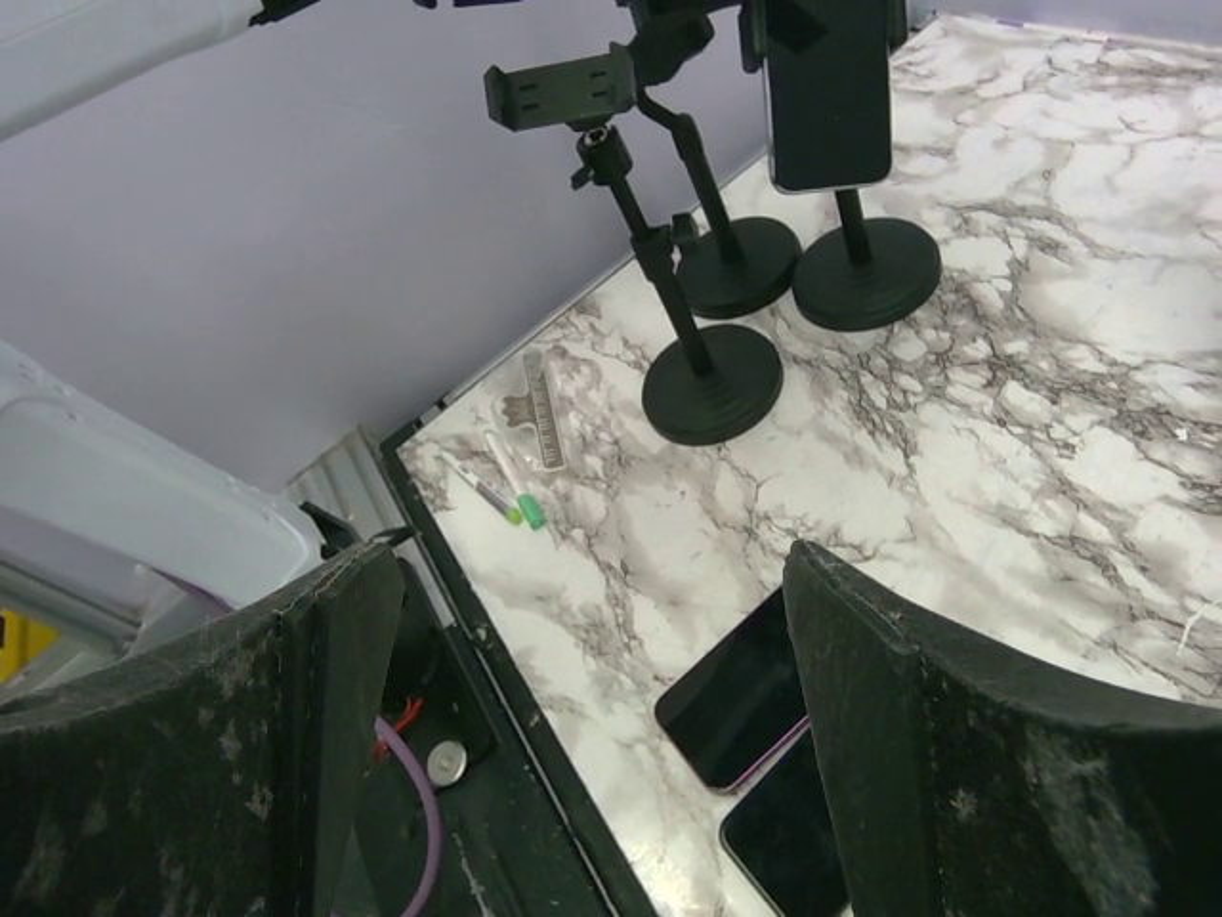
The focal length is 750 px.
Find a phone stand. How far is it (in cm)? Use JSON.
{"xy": [871, 272], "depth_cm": 57.0}
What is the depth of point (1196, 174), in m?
0.521
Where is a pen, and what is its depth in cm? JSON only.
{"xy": [527, 505], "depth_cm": 59.6}
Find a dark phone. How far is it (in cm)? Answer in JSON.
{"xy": [829, 46], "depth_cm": 41.1}
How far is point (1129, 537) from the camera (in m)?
0.405
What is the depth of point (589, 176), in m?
0.445
